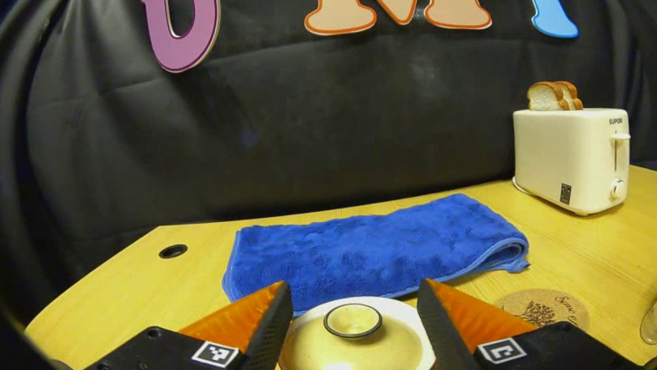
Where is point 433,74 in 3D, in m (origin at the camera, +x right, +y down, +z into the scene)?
(0.170, -0.204, 0.380)

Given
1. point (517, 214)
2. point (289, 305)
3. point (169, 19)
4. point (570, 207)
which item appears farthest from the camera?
point (169, 19)

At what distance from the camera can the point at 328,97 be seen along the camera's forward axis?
1.338 feet

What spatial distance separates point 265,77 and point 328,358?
0.43m

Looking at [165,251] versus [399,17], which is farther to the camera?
[165,251]

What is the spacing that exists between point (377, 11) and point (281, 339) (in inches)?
18.31

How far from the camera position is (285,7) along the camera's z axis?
0.34 metres

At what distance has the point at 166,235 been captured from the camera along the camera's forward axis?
463mm

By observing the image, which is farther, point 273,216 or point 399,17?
point 273,216

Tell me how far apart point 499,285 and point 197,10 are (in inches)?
22.36

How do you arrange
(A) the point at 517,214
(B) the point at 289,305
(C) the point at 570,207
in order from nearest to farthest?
(B) the point at 289,305, (C) the point at 570,207, (A) the point at 517,214

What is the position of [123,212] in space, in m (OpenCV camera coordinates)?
(-0.456, 0.076, 0.468)

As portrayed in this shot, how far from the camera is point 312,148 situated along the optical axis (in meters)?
0.45

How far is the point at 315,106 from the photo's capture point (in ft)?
1.36

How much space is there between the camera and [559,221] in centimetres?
26.0

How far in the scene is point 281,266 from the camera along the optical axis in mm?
266

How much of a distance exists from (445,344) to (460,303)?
2.8 cm

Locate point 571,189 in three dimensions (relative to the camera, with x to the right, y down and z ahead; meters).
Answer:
(0.320, 0.014, 0.248)

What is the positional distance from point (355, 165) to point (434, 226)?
0.667 feet

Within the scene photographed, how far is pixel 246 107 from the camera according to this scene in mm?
423

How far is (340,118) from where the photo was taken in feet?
1.38

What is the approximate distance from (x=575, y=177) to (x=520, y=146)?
0.15 m

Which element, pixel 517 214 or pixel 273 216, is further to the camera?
pixel 273 216
